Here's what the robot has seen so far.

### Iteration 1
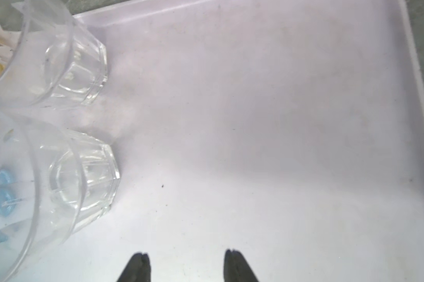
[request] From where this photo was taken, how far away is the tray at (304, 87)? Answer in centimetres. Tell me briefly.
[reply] Somewhere near 17.6 cm.
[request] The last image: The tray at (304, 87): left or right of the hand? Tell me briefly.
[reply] Right, judging by the image.

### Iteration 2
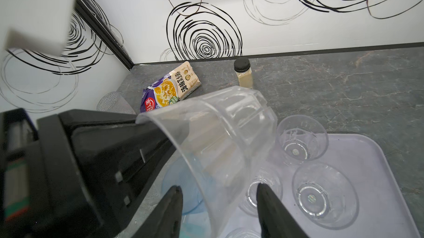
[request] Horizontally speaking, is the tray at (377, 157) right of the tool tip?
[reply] yes
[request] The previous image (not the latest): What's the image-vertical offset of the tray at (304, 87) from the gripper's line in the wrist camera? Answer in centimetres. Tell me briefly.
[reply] The tray at (304, 87) is 2.4 cm up.
